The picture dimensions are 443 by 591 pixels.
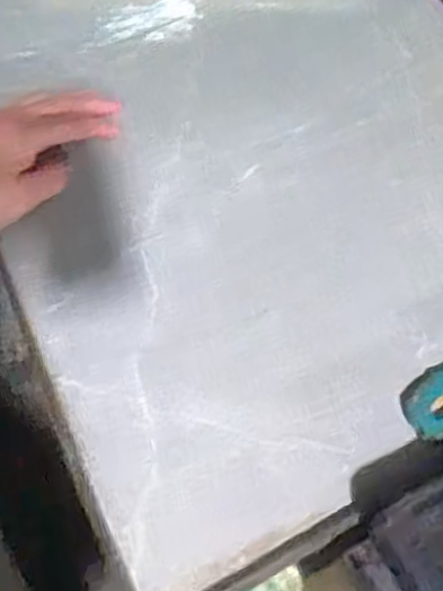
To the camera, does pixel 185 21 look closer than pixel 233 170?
No

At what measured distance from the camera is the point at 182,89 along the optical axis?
0.525m

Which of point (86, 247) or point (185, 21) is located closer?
point (86, 247)

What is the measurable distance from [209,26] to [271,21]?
0.052m

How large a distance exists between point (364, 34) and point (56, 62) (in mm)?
251

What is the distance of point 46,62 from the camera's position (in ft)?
1.743

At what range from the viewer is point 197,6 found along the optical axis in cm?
55.9

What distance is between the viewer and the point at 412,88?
52.9cm

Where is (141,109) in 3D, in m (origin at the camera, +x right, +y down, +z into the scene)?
(-0.060, -0.140, 0.517)

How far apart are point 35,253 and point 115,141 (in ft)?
0.348

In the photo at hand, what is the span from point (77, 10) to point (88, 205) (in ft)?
0.637

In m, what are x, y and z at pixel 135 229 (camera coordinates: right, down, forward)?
(-0.057, -0.045, 0.468)

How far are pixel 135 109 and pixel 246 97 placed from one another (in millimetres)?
85

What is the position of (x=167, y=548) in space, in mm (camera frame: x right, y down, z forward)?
(-34, 154, 475)

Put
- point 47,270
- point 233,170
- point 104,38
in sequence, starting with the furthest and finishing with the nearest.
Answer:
point 104,38 > point 233,170 > point 47,270

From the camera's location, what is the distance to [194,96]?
52.4 cm

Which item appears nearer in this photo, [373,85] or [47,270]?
[47,270]

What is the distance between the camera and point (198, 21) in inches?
21.79

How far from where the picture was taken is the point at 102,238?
460 mm

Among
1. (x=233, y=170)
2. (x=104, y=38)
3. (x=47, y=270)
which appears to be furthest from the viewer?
(x=104, y=38)

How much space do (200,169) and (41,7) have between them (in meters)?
0.206

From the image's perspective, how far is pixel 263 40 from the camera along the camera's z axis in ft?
1.791

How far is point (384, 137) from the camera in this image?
0.507 m
